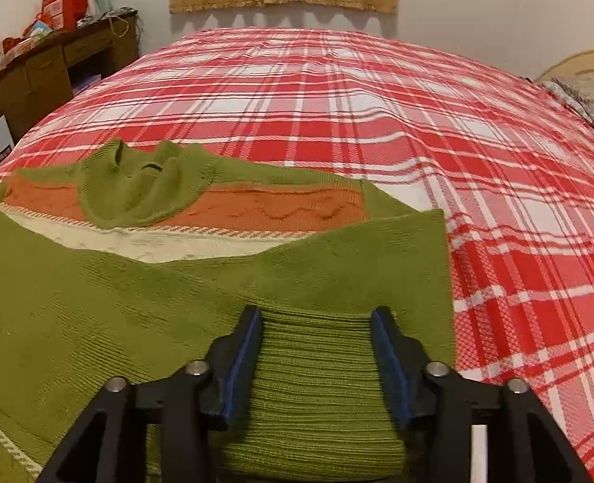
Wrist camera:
Query: how far behind point (x=240, y=244), depth-wise, is point (x=233, y=3) (inches)? Roughly is fine.
Result: 47
Query: Work out how far point (x=272, y=34) is from the camera's viewpoint. I need it in inches. Roughly is fine.
Result: 29
Query: So how much further back is point (x=117, y=222) than point (x=509, y=317), then (inches)? Roughly is fine.
Result: 2
